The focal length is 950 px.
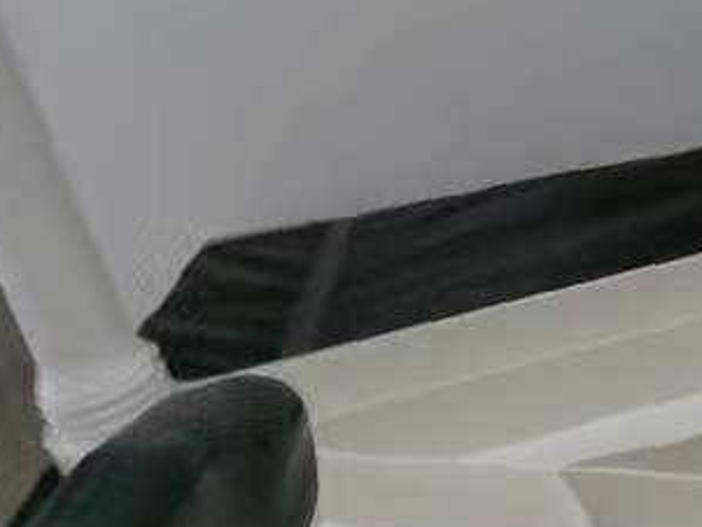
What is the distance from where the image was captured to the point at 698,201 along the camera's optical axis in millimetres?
449

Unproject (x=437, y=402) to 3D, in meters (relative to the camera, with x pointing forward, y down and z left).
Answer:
(0.336, 0.049, -0.031)

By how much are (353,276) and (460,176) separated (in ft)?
0.546

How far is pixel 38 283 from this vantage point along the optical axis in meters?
0.338

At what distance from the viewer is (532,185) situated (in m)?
0.531

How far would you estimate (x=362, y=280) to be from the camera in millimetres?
491

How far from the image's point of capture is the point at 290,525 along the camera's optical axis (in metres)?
0.098

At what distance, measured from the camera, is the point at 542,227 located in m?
0.480

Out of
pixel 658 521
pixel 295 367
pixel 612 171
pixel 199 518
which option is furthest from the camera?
pixel 612 171

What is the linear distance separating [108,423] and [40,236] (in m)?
0.070

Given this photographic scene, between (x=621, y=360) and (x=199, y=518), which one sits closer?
(x=199, y=518)

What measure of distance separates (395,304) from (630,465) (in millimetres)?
187

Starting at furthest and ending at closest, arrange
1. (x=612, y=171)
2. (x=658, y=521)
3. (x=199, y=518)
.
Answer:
(x=612, y=171), (x=658, y=521), (x=199, y=518)

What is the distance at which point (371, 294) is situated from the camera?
1.551ft

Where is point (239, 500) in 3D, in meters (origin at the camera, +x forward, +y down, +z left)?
(0.084, 0.021, 0.010)

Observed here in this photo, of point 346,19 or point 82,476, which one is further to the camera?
point 346,19

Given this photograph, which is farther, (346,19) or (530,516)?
(346,19)

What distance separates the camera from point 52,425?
1.161 ft

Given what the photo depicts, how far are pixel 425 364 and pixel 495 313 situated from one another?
33 mm

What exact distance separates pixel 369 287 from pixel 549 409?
164mm

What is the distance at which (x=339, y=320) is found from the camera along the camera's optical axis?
455 mm

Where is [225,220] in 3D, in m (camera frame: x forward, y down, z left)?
(0.670, -0.028, 0.083)

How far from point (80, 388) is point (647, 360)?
0.200 metres
